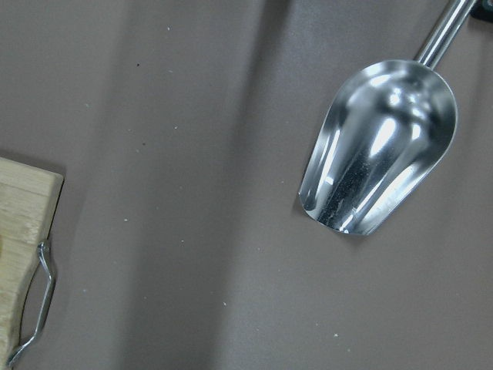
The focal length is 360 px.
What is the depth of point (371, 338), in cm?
31.8
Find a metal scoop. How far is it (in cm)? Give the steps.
Position in the image: (382, 159)
Edges: (346, 81), (451, 142)
Size in the image = √((451 − 346)² + (142 − 81)²) = 121 px
Physical size ≈ 9.5 cm
Distance = focal length × physical size / size in the image = 360 × 9.5 / 121 = 28.3 cm
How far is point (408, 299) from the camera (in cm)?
31.8
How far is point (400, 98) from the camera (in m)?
0.289
